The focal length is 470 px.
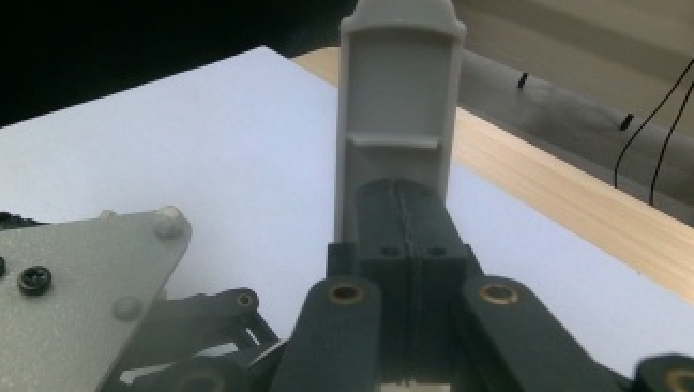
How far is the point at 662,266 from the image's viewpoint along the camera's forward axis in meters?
0.32

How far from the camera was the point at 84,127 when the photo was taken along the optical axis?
14.41 inches

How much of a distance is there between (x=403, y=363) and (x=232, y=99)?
0.36 metres

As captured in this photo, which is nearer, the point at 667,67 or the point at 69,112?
the point at 69,112

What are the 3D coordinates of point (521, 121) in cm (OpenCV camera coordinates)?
(64.1, -27.5, 169.8)

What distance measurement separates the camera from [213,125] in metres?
0.38

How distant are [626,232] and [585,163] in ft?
4.34

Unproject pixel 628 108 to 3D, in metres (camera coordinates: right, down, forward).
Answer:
(0.764, -0.238, 1.247)

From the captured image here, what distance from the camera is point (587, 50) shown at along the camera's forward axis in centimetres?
123.9

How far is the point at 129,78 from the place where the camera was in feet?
2.20

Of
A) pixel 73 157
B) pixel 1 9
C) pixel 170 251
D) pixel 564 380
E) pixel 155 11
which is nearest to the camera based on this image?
pixel 564 380

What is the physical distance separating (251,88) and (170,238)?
353 millimetres

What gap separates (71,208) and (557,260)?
0.31m

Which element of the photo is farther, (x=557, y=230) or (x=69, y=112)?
(x=69, y=112)

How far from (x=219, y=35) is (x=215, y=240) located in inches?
22.22

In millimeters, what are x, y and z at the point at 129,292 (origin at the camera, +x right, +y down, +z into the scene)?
(-37, 16, 79)

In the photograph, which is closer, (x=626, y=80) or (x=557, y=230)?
(x=557, y=230)

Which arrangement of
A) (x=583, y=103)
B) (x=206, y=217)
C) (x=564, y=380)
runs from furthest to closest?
(x=583, y=103)
(x=206, y=217)
(x=564, y=380)

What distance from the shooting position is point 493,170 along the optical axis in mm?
386

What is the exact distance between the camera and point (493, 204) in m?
0.32

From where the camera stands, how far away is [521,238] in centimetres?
29.8

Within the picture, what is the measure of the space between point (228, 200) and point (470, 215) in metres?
0.16

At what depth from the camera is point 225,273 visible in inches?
10.51
